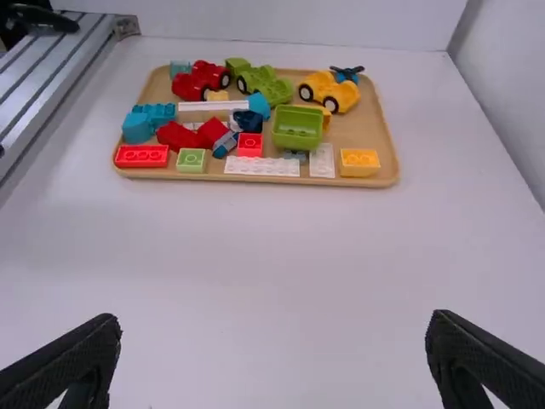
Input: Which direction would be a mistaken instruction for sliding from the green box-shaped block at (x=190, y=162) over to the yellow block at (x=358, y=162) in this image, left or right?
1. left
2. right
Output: 1.
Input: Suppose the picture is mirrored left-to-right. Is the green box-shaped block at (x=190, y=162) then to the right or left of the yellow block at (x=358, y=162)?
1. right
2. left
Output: 1.
